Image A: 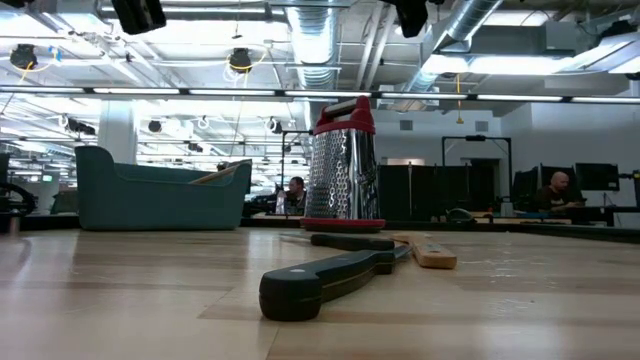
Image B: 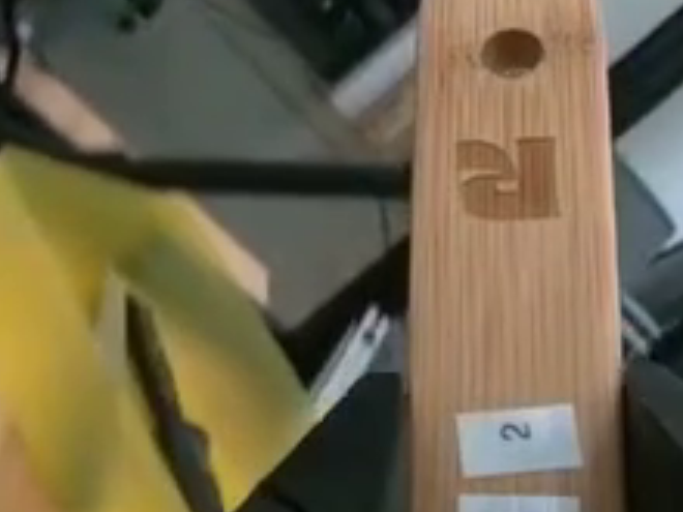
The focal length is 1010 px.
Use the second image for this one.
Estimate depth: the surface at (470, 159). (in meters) 0.111
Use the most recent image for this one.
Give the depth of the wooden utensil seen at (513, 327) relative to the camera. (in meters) 0.105
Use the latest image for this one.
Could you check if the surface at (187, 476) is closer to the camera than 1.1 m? yes
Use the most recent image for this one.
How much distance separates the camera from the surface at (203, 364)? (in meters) 0.701
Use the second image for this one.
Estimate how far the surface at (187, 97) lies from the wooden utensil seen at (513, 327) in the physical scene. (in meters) 3.736
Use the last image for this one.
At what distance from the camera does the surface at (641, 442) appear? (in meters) 0.096
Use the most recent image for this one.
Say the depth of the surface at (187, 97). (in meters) 3.751
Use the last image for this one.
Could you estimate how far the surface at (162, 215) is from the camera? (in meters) 0.711
